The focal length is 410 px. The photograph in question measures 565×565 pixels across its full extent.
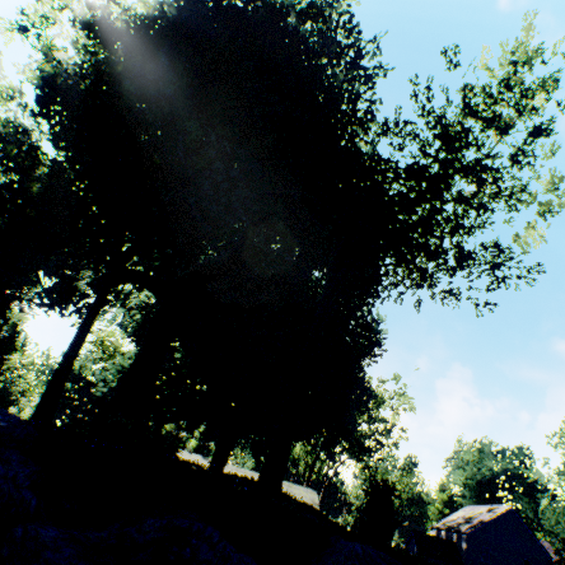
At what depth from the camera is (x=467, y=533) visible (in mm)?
43329

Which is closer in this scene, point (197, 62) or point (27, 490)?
point (27, 490)

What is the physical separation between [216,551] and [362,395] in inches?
1410

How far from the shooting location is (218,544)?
23.3 feet

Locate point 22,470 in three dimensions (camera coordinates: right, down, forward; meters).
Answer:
(-5.07, 3.71, 8.16)

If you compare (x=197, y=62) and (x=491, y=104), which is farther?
(x=197, y=62)

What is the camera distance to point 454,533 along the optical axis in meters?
46.5

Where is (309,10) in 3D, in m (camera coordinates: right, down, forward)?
(1.42, -12.82, 20.64)

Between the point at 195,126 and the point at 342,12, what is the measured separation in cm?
1125

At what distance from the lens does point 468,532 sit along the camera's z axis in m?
43.6

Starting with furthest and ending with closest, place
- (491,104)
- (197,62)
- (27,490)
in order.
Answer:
1. (197,62)
2. (491,104)
3. (27,490)

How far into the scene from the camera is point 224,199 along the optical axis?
2289cm

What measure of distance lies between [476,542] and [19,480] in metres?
52.6

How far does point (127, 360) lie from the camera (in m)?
41.2

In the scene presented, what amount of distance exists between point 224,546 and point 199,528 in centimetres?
85

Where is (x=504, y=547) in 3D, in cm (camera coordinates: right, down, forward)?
(2625, 3138, 4335)

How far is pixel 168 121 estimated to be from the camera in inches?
895

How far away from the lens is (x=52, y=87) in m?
23.7

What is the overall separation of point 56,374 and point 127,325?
14.9 metres

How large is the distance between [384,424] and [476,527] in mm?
17601

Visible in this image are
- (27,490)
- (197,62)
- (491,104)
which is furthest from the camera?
(197,62)

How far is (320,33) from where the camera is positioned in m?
21.8
